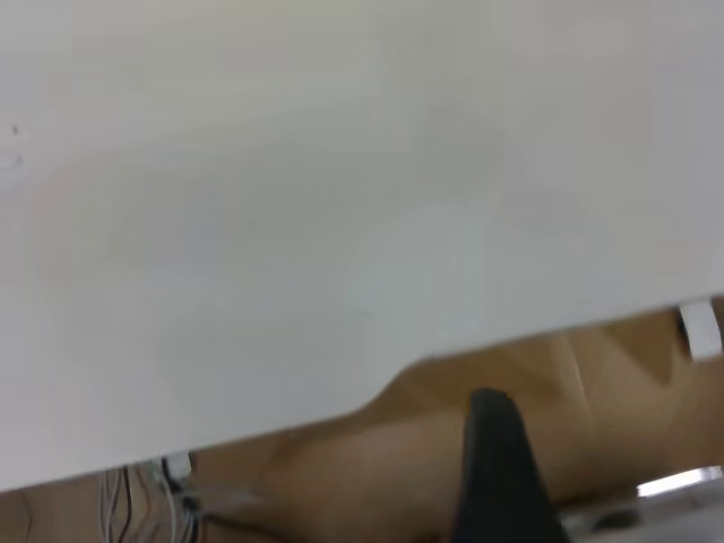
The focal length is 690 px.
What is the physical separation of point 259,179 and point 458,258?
0.14m

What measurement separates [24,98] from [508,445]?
476 mm

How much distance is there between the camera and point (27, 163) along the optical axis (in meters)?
0.47

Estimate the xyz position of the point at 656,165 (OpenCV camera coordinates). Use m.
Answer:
(0.200, -0.080, 0.486)

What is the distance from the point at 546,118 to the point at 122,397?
0.34 m

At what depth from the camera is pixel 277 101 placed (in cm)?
48.4

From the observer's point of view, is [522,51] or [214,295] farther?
[522,51]

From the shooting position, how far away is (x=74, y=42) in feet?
1.60

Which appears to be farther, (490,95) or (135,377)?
(490,95)

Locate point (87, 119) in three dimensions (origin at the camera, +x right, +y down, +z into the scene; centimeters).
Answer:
(-19.1, -10.9, 47.5)

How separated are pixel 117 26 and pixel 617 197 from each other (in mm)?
368

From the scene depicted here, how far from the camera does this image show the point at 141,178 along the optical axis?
0.47m

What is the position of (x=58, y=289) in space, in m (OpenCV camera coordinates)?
(-0.200, 0.006, 0.448)

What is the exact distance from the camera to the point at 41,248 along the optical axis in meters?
0.45

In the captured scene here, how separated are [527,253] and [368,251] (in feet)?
0.35

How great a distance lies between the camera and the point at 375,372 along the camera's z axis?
0.45m

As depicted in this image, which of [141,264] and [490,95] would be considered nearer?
[141,264]

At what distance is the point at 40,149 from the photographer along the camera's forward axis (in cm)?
46.8

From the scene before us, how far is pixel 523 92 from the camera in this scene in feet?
1.62

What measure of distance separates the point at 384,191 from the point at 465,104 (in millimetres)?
88

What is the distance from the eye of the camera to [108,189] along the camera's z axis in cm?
46.5
